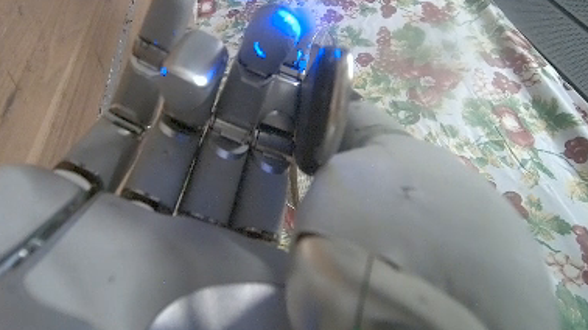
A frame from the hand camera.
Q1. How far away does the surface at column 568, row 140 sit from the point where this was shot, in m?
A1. 0.709 meters.

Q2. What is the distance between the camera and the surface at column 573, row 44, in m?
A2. 1.491 meters.

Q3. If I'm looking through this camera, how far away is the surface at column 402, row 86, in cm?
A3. 78.0 centimeters.

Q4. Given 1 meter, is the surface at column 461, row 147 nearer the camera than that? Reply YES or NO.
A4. YES.

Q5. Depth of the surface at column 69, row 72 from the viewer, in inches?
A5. 12.4 inches.

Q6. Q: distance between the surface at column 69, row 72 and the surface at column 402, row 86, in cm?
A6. 65.3 centimeters.

